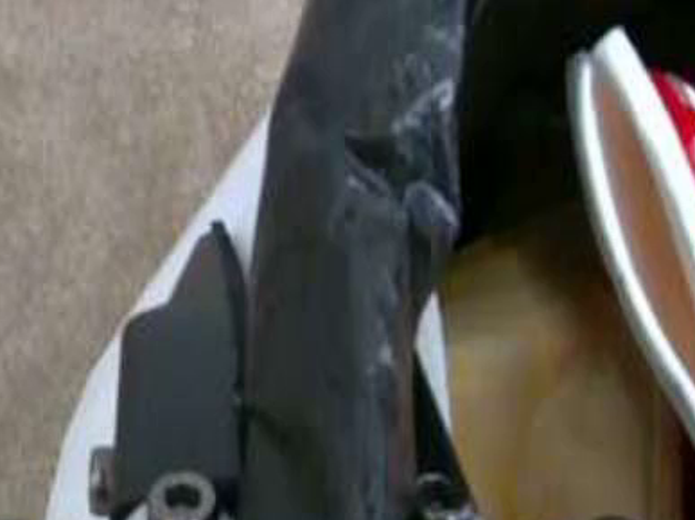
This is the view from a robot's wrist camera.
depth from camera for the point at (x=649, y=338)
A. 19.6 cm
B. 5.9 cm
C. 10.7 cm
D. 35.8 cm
A. 19.6 cm
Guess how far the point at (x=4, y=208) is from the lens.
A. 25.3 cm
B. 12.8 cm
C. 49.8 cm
C. 49.8 cm
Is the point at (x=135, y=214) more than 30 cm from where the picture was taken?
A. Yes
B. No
A. Yes
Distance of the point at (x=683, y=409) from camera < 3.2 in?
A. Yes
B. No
B. No
